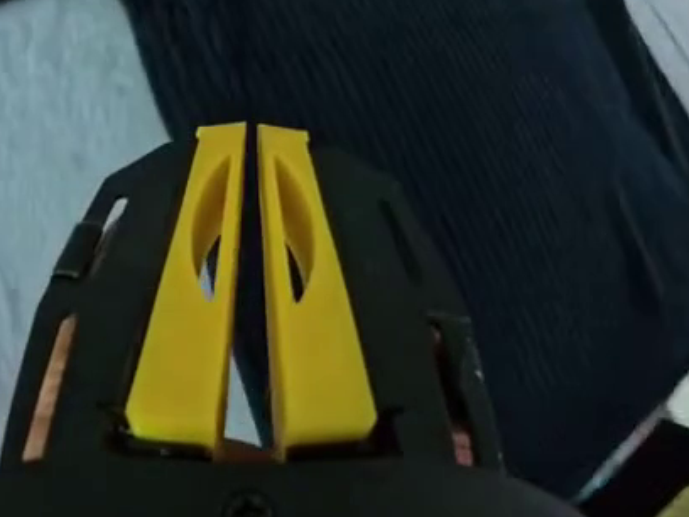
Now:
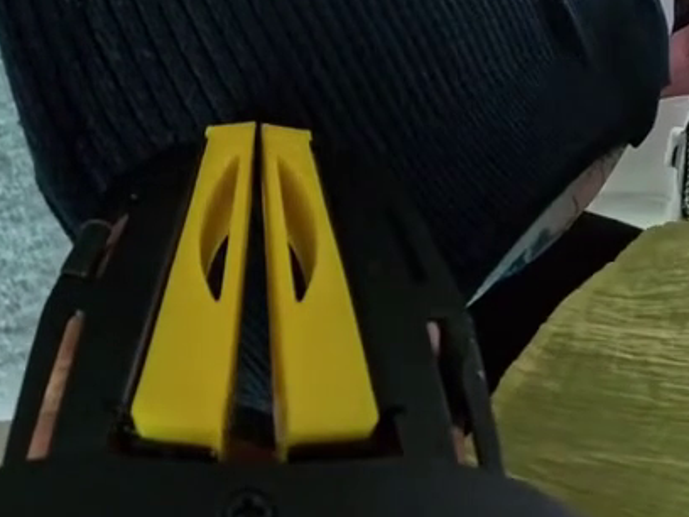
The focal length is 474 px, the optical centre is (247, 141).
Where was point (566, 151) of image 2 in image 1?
[637, 395]
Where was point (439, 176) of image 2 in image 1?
[540, 439]
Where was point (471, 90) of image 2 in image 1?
[570, 367]
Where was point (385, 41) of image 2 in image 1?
[512, 343]
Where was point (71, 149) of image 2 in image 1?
hidden
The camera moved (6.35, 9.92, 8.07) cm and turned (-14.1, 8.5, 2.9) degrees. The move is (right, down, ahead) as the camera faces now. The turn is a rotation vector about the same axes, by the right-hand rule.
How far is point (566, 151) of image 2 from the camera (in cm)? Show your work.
Same point in image 1: (637, 395)
Lens distortion: too large to triangulate
Depth ~ 25.3 cm
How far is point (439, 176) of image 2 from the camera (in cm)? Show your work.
Same point in image 1: (540, 439)
Lens distortion: too large to triangulate
Depth ~ 21.7 cm
